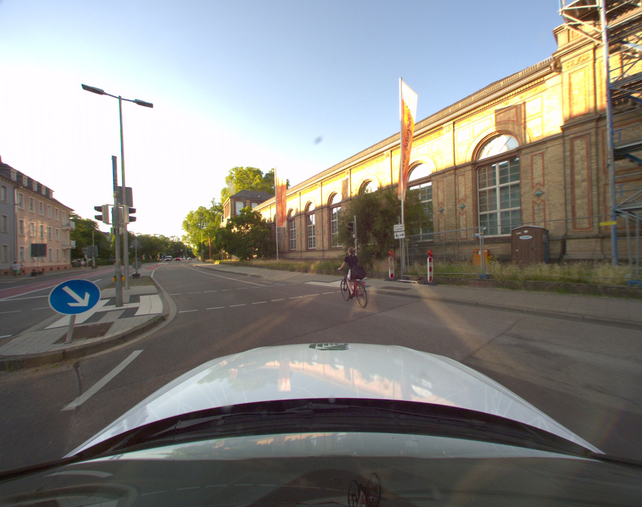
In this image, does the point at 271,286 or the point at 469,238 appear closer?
the point at 271,286

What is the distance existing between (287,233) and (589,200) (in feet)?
96.9

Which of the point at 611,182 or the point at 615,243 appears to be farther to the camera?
the point at 615,243

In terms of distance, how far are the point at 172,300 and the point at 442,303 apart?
9057 millimetres

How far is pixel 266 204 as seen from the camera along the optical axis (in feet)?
130

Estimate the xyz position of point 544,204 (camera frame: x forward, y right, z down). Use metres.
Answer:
(11.69, 10.67, -2.31)

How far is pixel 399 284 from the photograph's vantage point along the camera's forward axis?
34.9 feet

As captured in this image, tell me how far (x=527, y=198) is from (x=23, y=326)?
1902 centimetres

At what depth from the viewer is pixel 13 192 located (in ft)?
96.7

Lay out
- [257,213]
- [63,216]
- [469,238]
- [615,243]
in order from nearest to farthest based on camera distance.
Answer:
1. [615,243]
2. [469,238]
3. [257,213]
4. [63,216]

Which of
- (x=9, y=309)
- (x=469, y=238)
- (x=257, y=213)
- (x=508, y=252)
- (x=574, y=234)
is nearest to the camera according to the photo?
(x=9, y=309)

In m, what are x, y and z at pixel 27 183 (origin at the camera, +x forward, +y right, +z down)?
(33.64, -41.79, -9.44)

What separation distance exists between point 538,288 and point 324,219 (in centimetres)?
2088

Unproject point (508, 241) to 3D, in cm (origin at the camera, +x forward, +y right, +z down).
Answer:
(1284, 979, -54)

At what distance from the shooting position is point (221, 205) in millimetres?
79987

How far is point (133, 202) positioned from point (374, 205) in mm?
11947

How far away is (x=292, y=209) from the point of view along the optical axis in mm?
33760

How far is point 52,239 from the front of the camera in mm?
38829

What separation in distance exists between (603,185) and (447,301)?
8.76 m

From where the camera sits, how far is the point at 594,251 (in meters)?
9.78

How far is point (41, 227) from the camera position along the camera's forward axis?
1398 inches

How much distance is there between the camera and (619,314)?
509 centimetres

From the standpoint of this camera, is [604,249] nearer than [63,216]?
Yes
